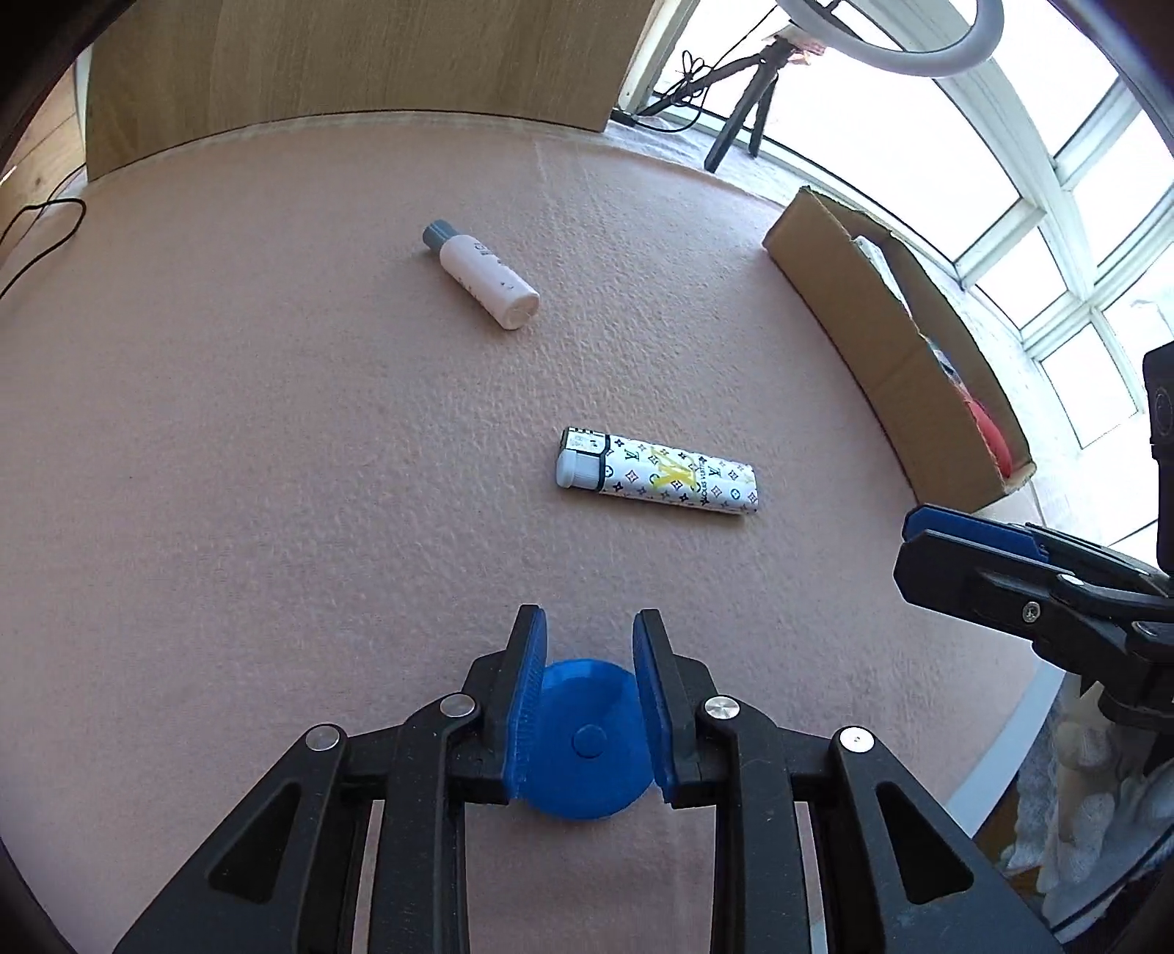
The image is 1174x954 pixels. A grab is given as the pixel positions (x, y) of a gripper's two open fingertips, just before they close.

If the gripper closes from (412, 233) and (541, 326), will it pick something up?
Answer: Yes

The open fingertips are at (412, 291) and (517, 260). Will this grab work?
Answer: Yes

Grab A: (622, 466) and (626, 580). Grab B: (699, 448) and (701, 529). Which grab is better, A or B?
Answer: B

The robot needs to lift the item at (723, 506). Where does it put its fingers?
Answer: [[656, 432], [662, 533]]

